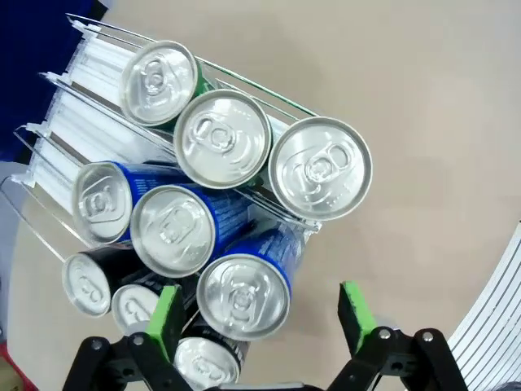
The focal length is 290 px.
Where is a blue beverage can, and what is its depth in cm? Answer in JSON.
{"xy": [183, 224], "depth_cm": 15.6}
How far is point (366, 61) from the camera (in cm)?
26.7
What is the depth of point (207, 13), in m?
0.285
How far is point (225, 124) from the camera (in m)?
0.149
